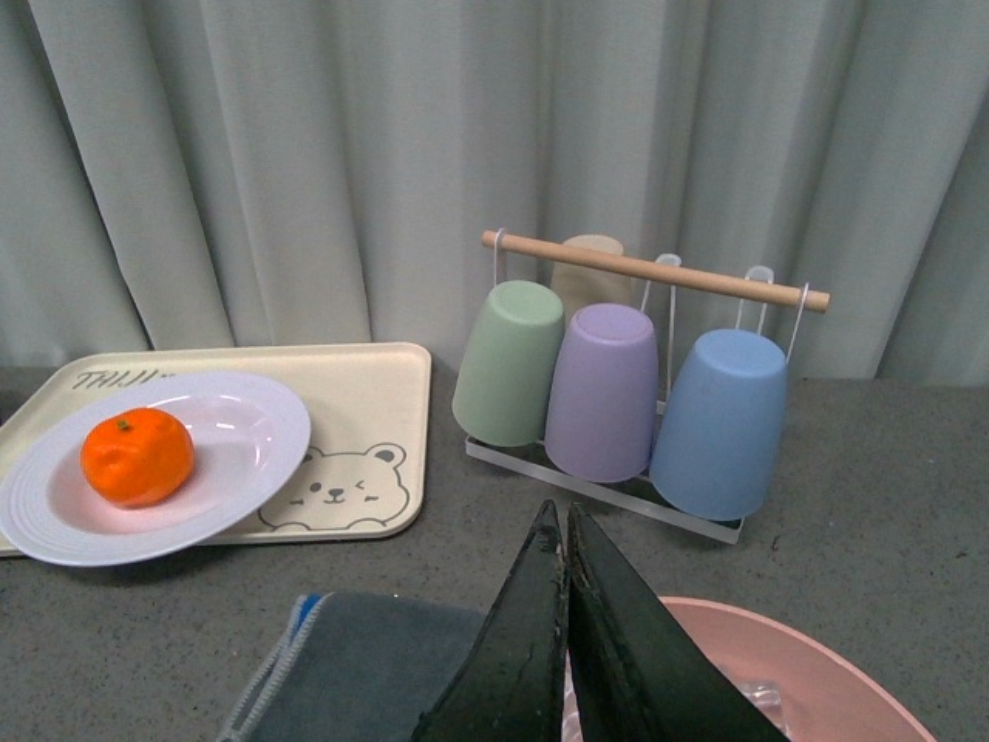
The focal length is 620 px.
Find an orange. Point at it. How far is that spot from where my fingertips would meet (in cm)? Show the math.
Where the fingertips would meet: pixel (543, 516), depth ≈ 10.0 cm
Orange: pixel (136, 455), depth ≈ 42.9 cm
Ahead = object depth − fingertip depth = 42.9 − 10.0 = 32.9 cm
Right of the fingertips ≈ -25.9 cm
Down from the fingertips ≈ 3.1 cm
Straight-line distance = √(ahead² + right² + down²) = √(32.9² + (-25.9)² + 3.1²) = 42.0 cm
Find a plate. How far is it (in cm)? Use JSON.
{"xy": [234, 466], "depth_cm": 49.3}
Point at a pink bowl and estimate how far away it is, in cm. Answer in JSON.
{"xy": [804, 680], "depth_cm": 25.4}
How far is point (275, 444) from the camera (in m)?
0.495
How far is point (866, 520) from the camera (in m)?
0.453
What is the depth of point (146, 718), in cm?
32.7
